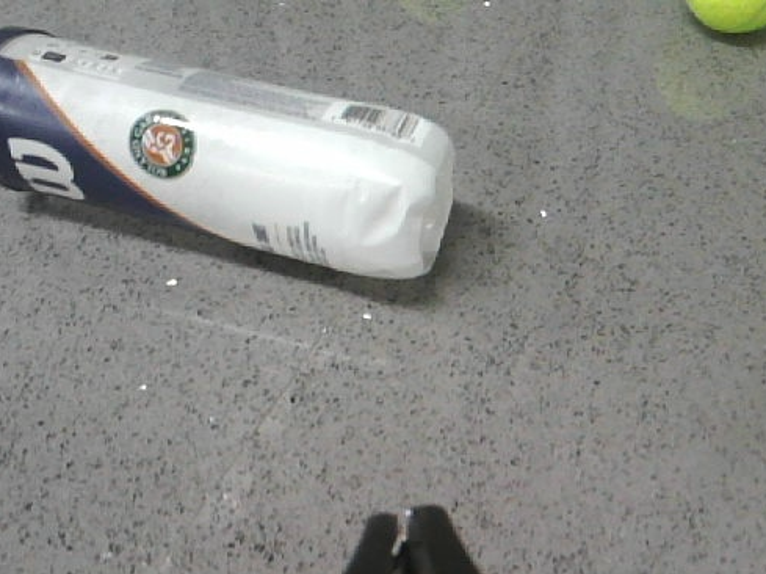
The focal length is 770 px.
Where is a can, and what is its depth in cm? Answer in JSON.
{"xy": [328, 181], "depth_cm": 31.0}
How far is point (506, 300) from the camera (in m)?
0.36
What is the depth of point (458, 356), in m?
0.34
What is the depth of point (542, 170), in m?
0.41
